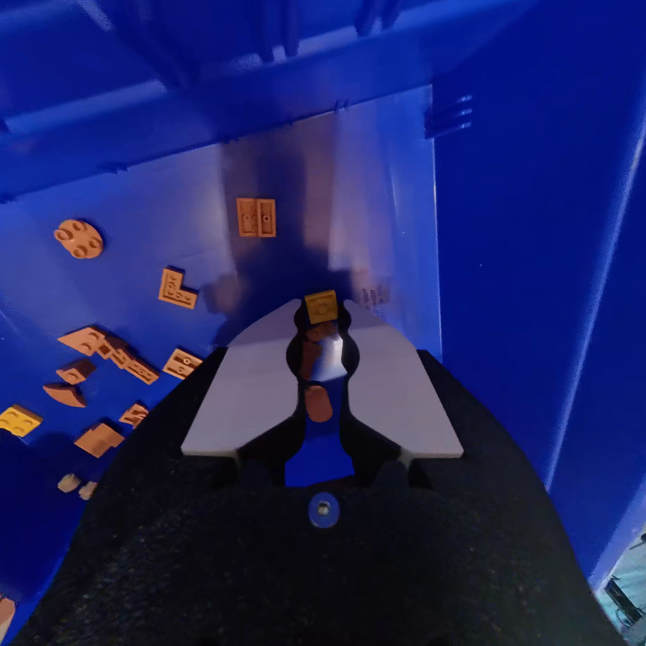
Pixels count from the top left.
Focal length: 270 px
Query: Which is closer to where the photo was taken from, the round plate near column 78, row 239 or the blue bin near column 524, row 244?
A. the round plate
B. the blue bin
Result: B.
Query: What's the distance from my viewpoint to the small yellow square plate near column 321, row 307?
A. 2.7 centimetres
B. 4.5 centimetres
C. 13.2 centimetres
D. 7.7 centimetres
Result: C.
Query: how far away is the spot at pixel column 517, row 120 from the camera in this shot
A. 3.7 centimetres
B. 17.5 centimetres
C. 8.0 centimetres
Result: C.
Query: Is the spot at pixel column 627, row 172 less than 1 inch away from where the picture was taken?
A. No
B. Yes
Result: A.
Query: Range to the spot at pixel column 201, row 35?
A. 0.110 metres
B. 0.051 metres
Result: B.
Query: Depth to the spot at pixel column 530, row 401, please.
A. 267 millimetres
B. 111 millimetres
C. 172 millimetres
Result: B.
